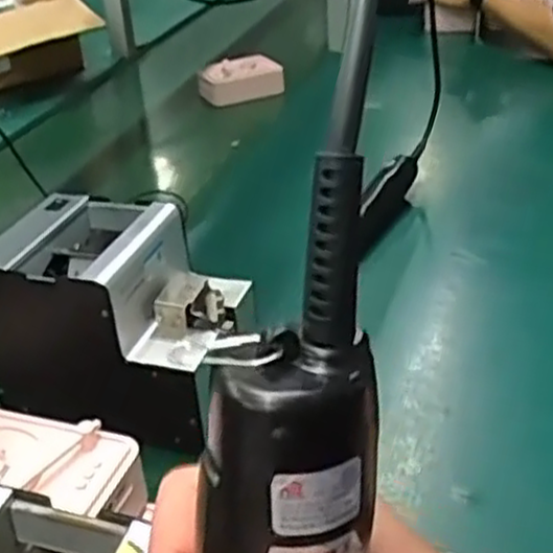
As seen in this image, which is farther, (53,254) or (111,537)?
(53,254)

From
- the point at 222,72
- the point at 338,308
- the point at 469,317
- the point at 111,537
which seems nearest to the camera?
the point at 338,308

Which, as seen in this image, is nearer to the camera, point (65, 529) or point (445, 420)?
point (65, 529)

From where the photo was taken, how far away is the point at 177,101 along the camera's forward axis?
153.8 cm

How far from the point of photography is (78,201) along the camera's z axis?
25.42 inches

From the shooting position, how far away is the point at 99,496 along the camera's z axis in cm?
45.9

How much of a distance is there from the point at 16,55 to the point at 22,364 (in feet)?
3.088

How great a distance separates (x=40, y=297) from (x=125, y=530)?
0.251 m

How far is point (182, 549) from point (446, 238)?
2.323ft

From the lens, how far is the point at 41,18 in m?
1.377

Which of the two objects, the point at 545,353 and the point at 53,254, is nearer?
the point at 53,254

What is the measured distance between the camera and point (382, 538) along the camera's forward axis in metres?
0.219

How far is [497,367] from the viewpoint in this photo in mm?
686

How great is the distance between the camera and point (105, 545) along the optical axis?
366 millimetres

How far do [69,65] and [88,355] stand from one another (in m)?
1.049

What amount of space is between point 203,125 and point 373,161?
416mm

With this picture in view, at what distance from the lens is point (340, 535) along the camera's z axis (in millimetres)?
183

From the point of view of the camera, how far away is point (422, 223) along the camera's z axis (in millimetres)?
895

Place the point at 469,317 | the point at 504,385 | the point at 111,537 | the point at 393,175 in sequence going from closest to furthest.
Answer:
the point at 111,537 → the point at 504,385 → the point at 469,317 → the point at 393,175

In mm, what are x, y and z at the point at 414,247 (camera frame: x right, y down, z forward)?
(144, -31, 854)

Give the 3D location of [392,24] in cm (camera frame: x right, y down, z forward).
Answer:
(22.0, -48.0, 155.1)

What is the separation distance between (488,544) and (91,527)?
285 mm

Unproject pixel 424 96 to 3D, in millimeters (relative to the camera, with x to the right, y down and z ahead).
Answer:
(257, -312, 1417)
